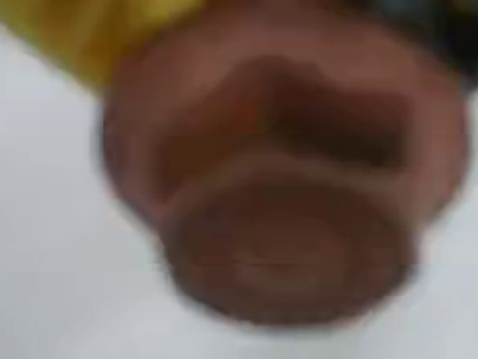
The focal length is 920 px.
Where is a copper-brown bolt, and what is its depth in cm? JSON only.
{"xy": [286, 140], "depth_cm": 6.7}
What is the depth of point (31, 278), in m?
0.169
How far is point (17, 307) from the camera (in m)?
0.171
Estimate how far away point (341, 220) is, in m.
0.065
